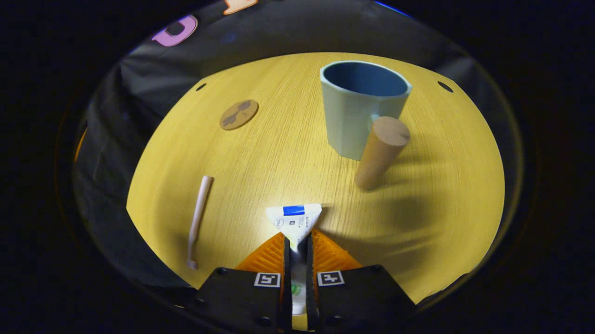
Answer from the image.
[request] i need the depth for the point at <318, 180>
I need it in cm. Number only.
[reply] 18.0
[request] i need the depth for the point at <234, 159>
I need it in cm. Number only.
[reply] 21.8
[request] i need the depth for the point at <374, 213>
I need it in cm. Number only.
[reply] 15.1
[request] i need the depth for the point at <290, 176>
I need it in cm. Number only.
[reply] 18.9
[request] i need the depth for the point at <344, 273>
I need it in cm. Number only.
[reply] 6.1
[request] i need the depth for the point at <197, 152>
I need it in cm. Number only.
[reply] 25.1
